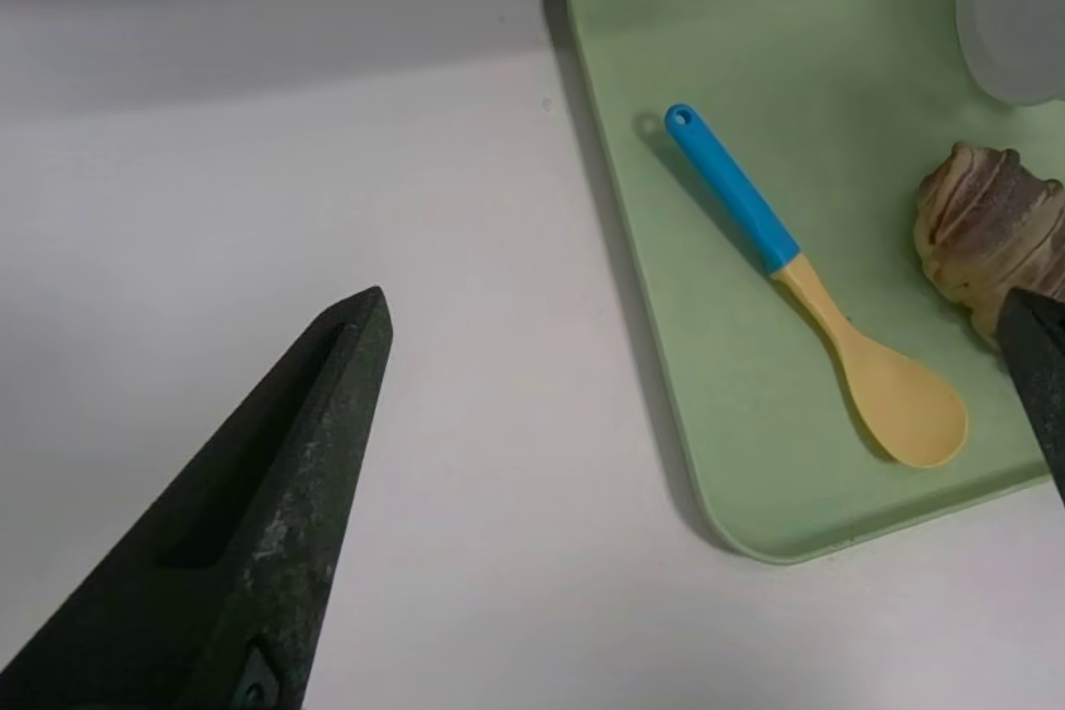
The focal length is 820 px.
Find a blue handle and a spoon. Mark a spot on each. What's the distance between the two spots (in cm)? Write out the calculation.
Blue handle: at (697, 142), depth ≈ 32.6 cm
Spoon: at (906, 401), depth ≈ 34.0 cm
Difference across the image ≈ 13.7 cm
Depth difference = 34.0 − 32.6 = 1.4 cm
Straight-line distance = √(difference across the image² + depth difference²) = √(13.7² + 1.4²) = 13.8 cm
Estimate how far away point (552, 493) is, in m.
0.31
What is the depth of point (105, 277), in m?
0.29
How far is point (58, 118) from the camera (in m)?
0.29
